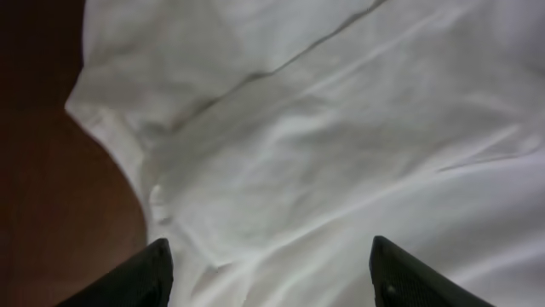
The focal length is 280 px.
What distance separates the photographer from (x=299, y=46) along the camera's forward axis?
15.4cm

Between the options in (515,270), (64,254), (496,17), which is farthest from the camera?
(64,254)

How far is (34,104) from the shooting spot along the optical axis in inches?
7.21

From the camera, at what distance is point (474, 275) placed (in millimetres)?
166

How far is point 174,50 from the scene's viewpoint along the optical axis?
0.164 metres

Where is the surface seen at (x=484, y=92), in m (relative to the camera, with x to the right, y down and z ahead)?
(0.112, -0.033, 0.147)

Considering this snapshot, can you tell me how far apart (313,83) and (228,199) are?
8.8 cm

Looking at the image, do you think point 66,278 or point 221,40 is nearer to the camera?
point 221,40

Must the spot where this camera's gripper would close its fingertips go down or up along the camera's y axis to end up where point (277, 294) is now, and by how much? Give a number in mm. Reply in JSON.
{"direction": "down", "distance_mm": 61}

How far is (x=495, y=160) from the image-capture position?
15.2 centimetres

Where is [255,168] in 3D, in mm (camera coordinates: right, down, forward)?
(-11, 9, 172)

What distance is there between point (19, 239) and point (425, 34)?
1.006 feet

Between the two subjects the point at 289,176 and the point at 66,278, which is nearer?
the point at 289,176

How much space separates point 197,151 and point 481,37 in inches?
6.69

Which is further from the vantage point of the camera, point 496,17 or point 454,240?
point 454,240

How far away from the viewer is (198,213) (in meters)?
0.182

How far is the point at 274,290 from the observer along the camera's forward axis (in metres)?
0.186

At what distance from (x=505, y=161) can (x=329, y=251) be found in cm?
11.2

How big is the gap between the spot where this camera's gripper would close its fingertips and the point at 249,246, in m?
0.091

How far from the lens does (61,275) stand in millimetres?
208

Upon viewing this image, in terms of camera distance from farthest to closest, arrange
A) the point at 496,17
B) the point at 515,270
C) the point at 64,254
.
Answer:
1. the point at 64,254
2. the point at 515,270
3. the point at 496,17

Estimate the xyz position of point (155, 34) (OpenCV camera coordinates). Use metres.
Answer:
(-0.071, -0.071, 0.164)

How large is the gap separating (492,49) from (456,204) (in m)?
0.086

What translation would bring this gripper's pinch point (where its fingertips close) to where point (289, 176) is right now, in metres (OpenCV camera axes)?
(0.010, -0.020, 0.074)

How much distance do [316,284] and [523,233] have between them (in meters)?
0.125

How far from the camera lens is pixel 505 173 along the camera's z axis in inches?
6.02

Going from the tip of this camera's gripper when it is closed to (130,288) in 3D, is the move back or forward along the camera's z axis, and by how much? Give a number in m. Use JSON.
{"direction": "back", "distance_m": 0.026}
